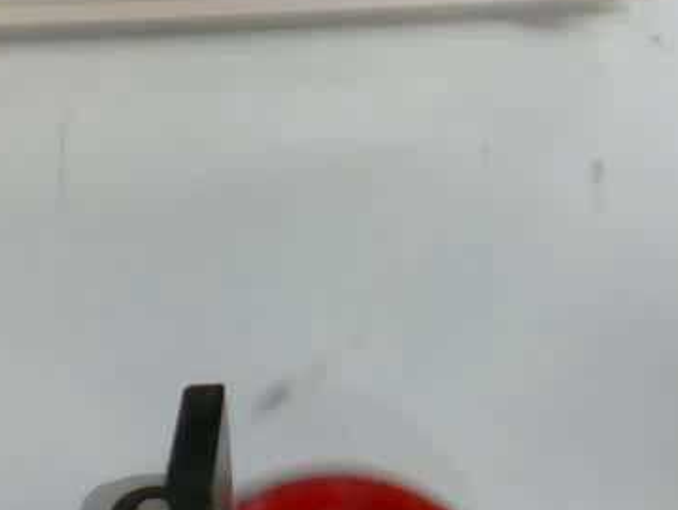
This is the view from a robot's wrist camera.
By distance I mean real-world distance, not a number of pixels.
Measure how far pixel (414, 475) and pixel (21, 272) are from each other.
About 0.222 m.
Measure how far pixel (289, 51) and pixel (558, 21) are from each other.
About 0.158 m.
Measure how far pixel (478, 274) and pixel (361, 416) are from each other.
About 0.102 m.
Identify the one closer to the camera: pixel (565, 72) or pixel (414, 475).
Pixel (414, 475).
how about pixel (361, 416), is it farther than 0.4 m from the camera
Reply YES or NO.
YES.
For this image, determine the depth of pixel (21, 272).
About 0.575 m.
